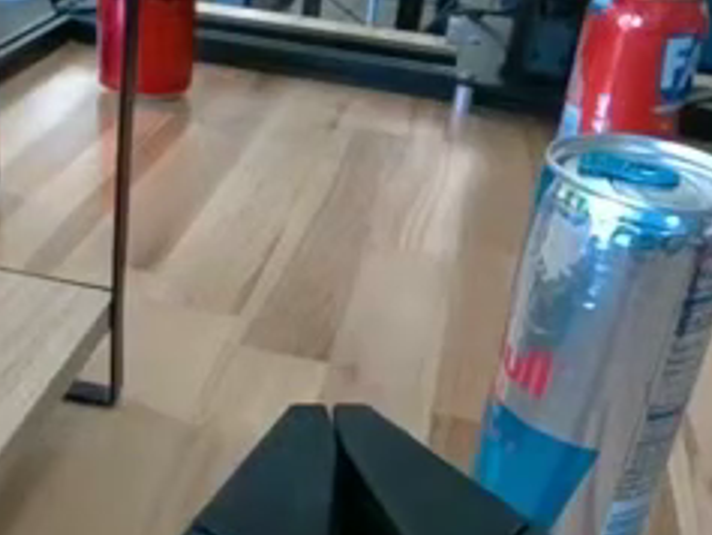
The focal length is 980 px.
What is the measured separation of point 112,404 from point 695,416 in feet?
0.764

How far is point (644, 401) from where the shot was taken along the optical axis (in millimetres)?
220

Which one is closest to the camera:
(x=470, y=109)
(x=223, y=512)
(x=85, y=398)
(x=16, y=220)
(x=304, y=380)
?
(x=223, y=512)

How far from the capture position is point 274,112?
66.9cm

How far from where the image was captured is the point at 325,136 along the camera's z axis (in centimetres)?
63.9

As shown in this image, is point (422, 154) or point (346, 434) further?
point (422, 154)

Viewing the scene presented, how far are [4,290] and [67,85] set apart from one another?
371 mm

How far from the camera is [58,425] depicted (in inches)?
13.55

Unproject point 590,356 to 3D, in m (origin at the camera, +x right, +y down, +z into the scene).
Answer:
(0.049, 0.019, 0.214)

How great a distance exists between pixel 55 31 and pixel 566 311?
2.025ft

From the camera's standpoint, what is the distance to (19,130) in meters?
0.585

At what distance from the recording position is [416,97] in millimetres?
731

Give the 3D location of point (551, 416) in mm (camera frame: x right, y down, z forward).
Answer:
(43, 33, 224)

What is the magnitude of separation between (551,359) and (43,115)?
476 millimetres

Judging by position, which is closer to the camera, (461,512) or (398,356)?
(461,512)

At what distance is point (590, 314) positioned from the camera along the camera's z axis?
211 millimetres

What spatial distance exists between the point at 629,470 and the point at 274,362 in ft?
0.645

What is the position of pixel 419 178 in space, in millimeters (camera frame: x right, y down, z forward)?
(36, -53, 595)

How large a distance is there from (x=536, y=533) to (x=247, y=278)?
391mm

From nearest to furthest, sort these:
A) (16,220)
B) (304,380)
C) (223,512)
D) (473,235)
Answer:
(223,512) → (304,380) → (16,220) → (473,235)

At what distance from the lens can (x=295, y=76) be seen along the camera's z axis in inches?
29.27

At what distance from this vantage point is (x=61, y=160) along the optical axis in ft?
1.808

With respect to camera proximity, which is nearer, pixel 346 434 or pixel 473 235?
pixel 346 434
